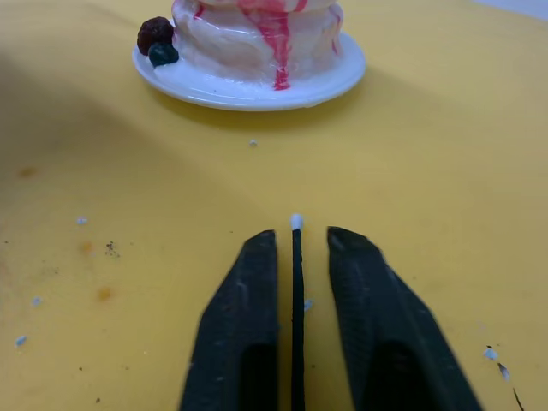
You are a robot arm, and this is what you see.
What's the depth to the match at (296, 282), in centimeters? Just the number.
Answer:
9.6
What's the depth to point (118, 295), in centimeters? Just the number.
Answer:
9.3
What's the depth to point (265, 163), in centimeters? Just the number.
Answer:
13.5
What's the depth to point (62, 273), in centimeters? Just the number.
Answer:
9.7
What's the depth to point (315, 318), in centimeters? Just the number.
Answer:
8.9
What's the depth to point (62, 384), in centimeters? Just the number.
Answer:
7.6
